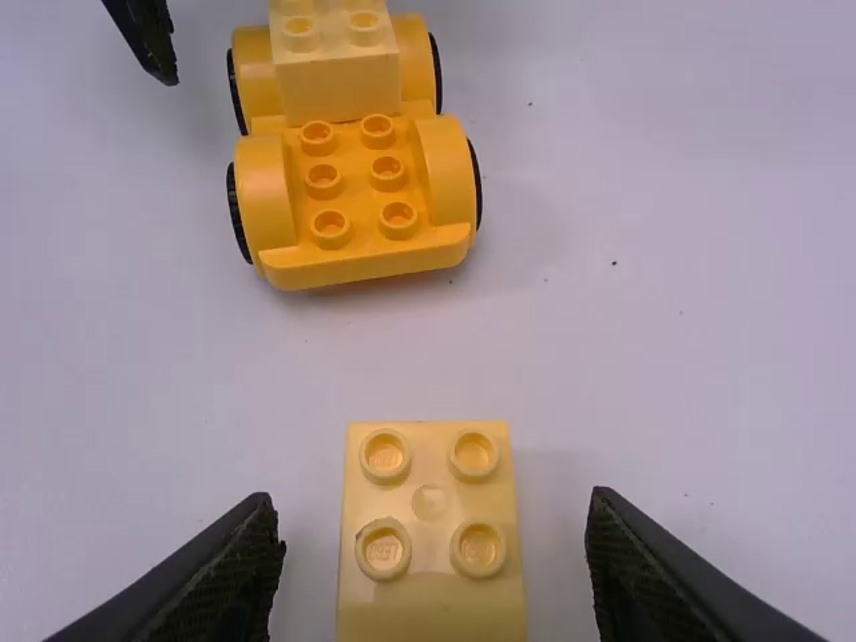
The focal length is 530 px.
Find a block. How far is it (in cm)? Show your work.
Pixel: (430, 547)
Edges: (341, 531), (518, 531)
Span in the image = 518 − 341 = 177 px
True span ≈ 3.0 cm
Depth = focal length × true span ÷ span in the image = 530 × 3.0 ÷ 177 = 9.0 cm
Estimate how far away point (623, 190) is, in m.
0.16
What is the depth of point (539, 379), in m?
0.13
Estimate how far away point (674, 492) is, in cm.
11.6
